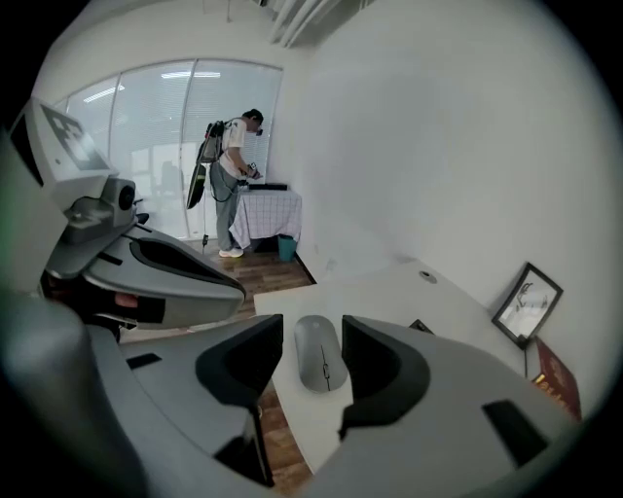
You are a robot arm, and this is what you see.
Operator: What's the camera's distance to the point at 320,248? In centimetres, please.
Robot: Around 121.4 cm
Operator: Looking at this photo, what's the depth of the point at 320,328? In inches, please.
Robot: Around 7.2 in
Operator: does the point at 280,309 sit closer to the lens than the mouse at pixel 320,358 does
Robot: No
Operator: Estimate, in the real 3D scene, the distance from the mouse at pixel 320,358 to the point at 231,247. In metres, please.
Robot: Around 1.601 m
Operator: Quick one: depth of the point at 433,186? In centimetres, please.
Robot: Around 43.3 cm
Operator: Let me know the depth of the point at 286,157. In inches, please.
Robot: Around 68.1 in
